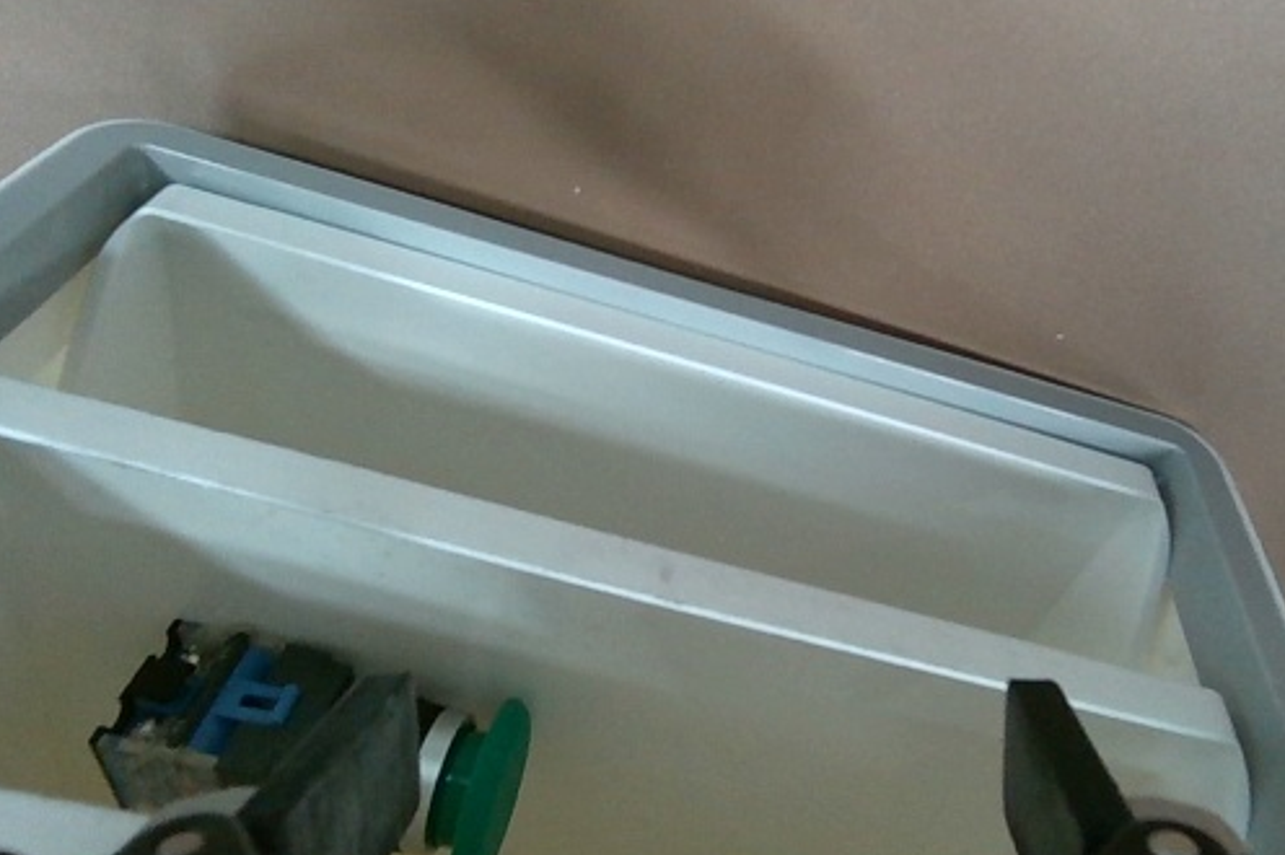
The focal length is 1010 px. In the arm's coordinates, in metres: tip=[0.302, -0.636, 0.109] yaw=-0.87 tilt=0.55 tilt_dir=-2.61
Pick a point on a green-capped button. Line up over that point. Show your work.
Green-capped button: pixel (472, 786)
Spot straight below the gripper: (733, 598)
Error right in the image ≈ -0.051 m
Error up in the image ≈ -0.038 m
Image right, in the arm's axes = (cos(yaw), sin(yaw)) = (cos(-0.87), sin(-0.87)) = (0.645, -0.764)
Image up, in the arm's axes = (-sin(yaw), cos(yaw)) = (0.764, 0.645)
Move = error right × image right + error up × image up = -0.051 × (0.645, -0.764) + (-0.038) × (0.764, 0.645) = (-0.062, 0.014) m
Target = tip + move = (0.302, -0.636) + (-0.062, 0.014) = (0.240, -0.622) m
Length of the move = √((-0.062)² + 0.014²) = 0.064 m
Already lined up (within 0.02 m)? 0.064 ≥ 0.02, so no
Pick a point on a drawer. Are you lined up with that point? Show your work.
Drawer: pixel (716, 309)
Spot straight below the gripper: (733, 598)
Error right in the image ≈ -0.013 m
Error up in the image ≈ 0.015 m
Image right, in the arm's axes = (cos(yaw), sin(yaw)) = (cos(-0.87), sin(-0.87)) = (0.645, -0.764)
Image up, in the arm's axes = (-sin(yaw), cos(yaw)) = (0.764, 0.645)
Move = error right × image right + error up × image up = -0.013 × (0.645, -0.764) + 0.015 × (0.764, 0.645) = (0.003, 0.020) m
Target = tip + move = (0.302, -0.636) + (0.003, 0.020) = (0.305, -0.616) m
Length of the move = √(0.003² + 0.020²) = 0.02022 m
Lined up (within 0.02 m)? 0.02022 ≥ 0.02, so no
